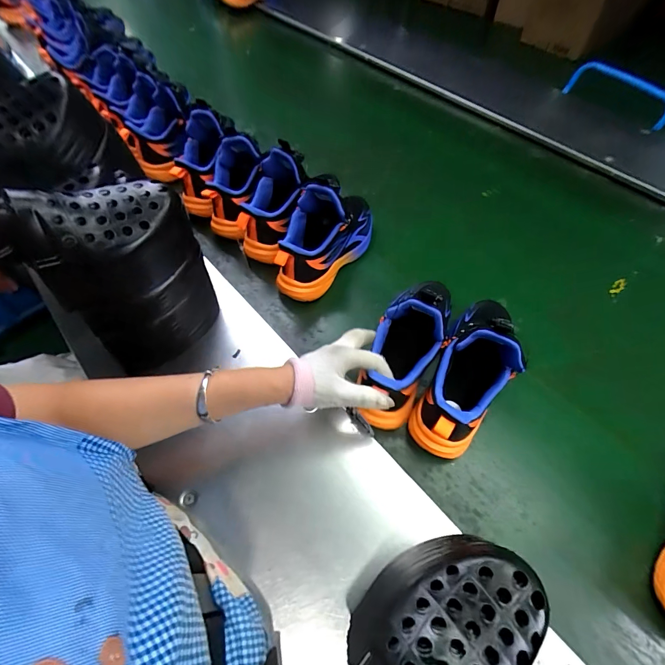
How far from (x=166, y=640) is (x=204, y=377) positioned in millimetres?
206

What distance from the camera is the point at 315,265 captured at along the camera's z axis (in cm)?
53.2

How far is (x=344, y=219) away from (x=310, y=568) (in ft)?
1.467

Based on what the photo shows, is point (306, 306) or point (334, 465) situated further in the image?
point (306, 306)

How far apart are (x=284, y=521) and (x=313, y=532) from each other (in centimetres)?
3.5

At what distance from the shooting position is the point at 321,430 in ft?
1.476

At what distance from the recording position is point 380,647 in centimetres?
25.2

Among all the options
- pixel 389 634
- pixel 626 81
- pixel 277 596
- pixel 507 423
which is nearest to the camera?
pixel 389 634

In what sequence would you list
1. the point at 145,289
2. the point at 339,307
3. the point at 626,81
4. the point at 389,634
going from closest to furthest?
the point at 389,634 < the point at 145,289 < the point at 339,307 < the point at 626,81

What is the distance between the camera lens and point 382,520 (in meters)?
0.398

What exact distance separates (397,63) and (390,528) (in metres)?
1.186

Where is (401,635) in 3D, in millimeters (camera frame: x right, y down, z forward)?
(49, 214, 252)

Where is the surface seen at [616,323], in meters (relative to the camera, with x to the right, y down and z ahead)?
(0.458, -0.014, 0.575)

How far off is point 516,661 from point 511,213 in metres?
0.720

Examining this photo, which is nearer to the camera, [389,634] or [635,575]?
[389,634]

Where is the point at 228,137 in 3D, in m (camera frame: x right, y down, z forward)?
(-0.175, -0.328, 0.600)

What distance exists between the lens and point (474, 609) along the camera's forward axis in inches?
9.96

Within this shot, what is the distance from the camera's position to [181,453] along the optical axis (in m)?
0.423

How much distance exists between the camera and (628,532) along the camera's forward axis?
0.405m

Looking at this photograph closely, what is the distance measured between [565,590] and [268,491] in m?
0.332

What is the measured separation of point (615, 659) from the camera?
34.8 centimetres

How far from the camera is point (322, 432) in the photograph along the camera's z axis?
449 millimetres
